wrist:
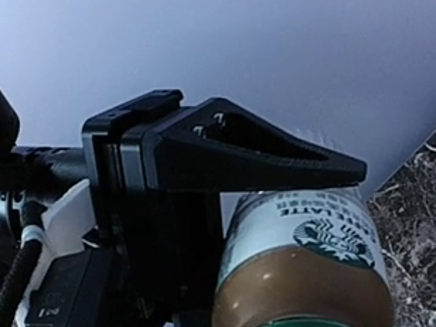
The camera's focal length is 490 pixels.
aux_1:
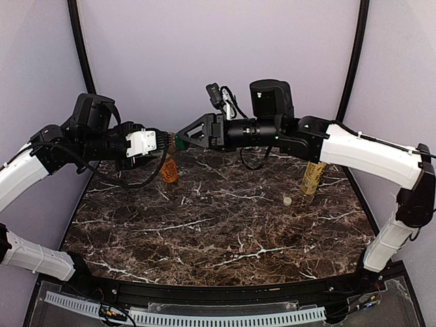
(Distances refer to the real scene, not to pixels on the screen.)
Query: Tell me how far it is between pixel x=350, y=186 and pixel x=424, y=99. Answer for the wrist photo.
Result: 57 centimeters
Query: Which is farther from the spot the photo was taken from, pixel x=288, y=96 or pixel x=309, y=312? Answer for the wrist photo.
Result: pixel x=288, y=96
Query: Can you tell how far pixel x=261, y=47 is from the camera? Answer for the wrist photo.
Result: 60 centimeters
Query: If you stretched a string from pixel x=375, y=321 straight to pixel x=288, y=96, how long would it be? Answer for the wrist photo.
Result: 54 centimeters
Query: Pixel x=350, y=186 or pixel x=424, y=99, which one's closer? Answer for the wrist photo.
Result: pixel x=350, y=186
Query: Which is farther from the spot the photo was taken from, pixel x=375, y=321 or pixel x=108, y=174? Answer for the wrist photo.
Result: pixel x=108, y=174
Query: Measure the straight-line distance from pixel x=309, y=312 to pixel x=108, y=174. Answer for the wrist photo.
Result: 10 centimeters
